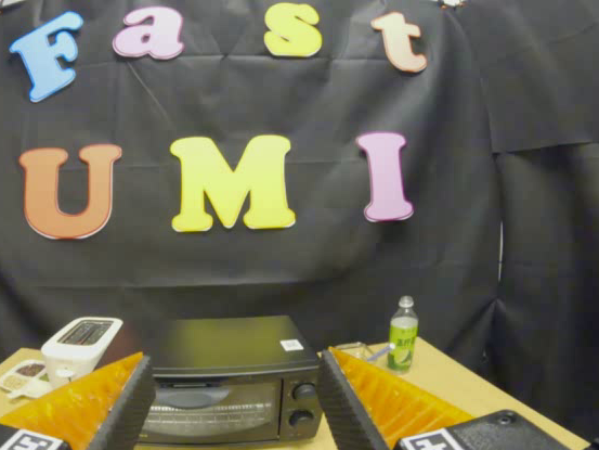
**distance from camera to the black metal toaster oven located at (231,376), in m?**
Roughly 0.396 m.

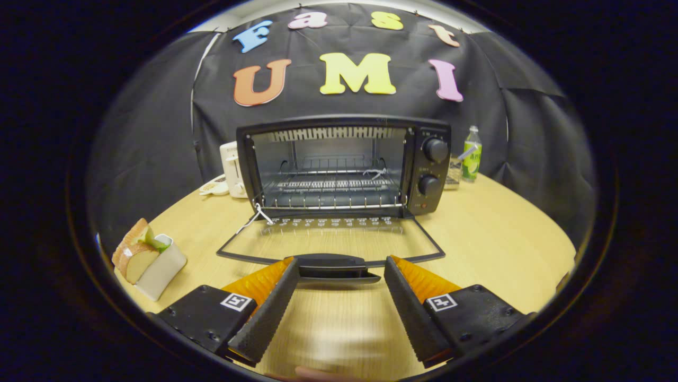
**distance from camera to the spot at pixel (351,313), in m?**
Roughly 0.139 m.

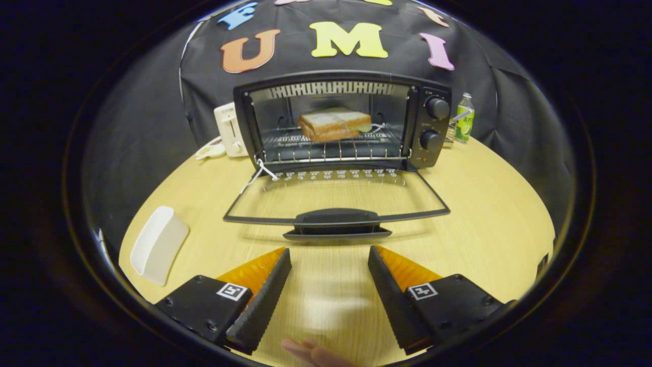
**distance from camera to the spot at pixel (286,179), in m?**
Roughly 0.286 m.

